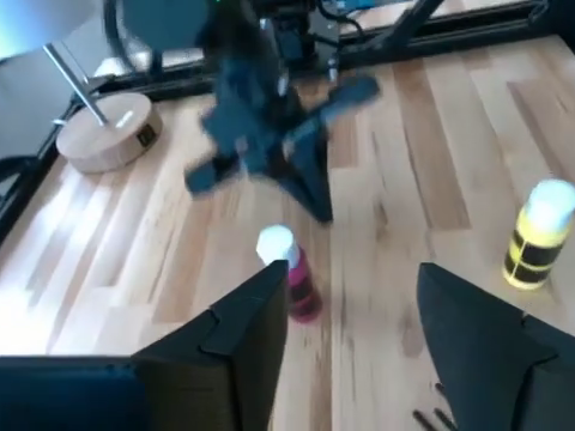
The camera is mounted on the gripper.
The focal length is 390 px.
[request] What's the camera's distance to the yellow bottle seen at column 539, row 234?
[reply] roughly 9.6 inches
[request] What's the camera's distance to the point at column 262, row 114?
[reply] roughly 11.3 inches
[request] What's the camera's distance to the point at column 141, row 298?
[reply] roughly 15.4 inches
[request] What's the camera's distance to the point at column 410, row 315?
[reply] roughly 12.1 inches
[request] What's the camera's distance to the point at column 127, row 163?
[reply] roughly 21.4 inches
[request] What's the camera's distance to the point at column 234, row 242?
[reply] roughly 16.0 inches
